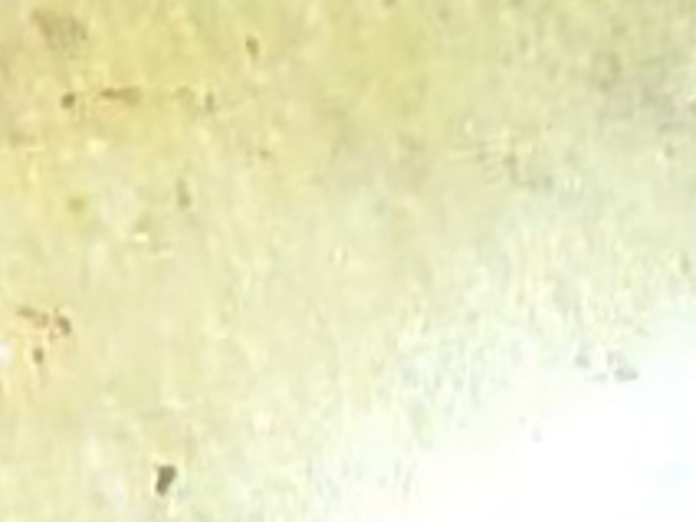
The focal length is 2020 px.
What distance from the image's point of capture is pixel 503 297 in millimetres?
262

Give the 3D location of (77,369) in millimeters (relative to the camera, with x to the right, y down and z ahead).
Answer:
(-34, 13, 250)

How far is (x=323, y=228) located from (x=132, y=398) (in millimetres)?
35

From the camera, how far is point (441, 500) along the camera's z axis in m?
0.25

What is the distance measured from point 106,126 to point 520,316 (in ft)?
0.20

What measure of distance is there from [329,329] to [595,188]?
0.04 m

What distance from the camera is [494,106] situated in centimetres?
27.6

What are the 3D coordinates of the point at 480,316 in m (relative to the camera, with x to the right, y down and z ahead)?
(0.017, 0.007, 0.259)

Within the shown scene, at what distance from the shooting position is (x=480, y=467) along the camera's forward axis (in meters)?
0.25

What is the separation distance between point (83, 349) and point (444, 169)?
0.06 metres

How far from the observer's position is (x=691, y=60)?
28.4cm

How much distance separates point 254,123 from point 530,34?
0.04 meters

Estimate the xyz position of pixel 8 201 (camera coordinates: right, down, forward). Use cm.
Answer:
(-4.4, -0.8, 26.0)

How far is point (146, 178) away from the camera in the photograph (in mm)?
264

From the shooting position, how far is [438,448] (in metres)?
0.25

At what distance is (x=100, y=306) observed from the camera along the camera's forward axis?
254 millimetres

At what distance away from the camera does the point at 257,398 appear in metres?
0.25
